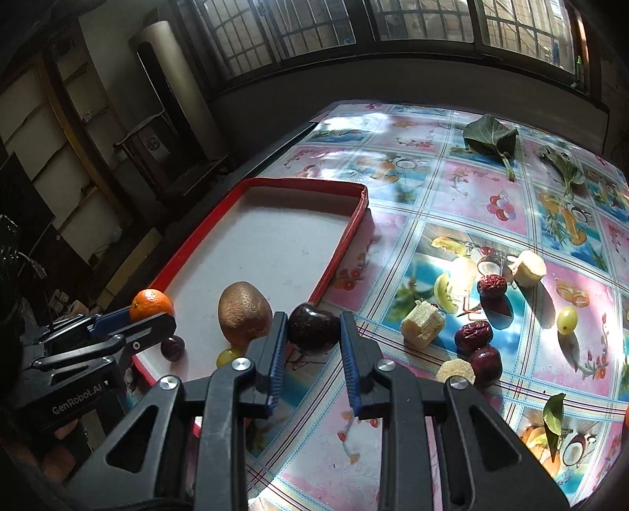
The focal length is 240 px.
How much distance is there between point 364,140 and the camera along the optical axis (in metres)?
0.406

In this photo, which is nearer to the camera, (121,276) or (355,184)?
(355,184)

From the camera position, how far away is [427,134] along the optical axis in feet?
1.207

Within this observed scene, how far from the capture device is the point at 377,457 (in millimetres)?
120

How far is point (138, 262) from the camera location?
4.548 ft

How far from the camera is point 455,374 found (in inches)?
4.76

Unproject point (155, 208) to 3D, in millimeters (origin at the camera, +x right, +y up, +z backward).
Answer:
(-1175, 379, -1520)

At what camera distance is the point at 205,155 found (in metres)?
1.611

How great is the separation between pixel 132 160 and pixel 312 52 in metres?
1.338

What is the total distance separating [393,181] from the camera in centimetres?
30.3

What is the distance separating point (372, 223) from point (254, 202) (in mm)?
182

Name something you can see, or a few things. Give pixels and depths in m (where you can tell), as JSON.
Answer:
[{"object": "translucent green grape", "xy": [566, 319]}, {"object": "counter", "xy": [393, 235], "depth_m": 0.242}]

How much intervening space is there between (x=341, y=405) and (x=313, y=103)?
155.9cm

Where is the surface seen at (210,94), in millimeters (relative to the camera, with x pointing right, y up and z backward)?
(-837, 1356, -1516)

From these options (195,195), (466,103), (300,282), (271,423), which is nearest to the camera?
(271,423)

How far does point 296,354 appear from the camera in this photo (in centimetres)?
19.0

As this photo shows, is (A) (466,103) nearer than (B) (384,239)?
No

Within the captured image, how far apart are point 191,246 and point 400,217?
268 mm
